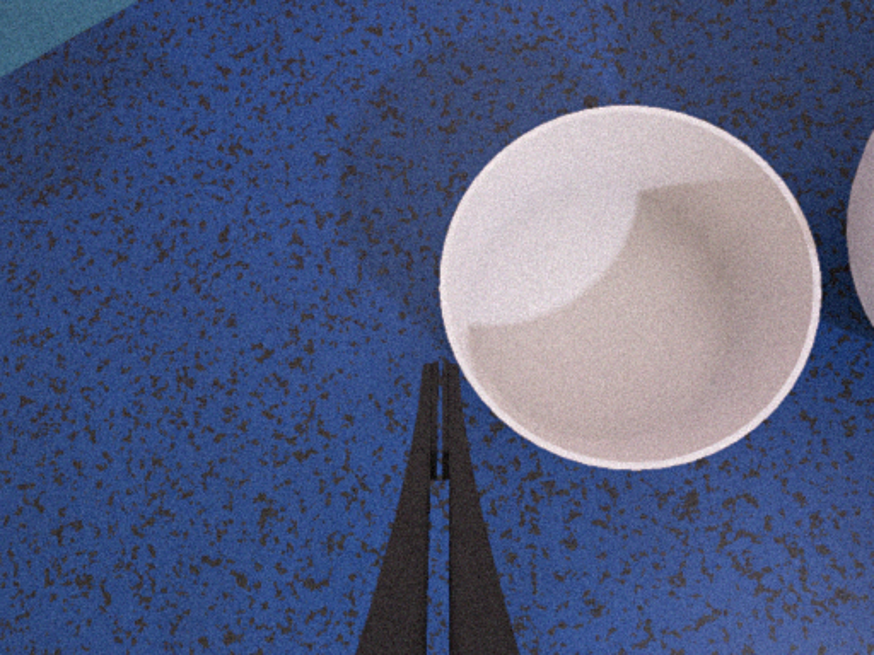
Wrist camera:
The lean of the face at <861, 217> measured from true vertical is 12 degrees.
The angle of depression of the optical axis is 80 degrees.
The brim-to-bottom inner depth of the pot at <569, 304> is 5.8 centimetres.
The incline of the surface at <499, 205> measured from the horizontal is 85 degrees.
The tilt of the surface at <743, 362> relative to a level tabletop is 84 degrees.
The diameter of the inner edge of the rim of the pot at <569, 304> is 11.9 centimetres.
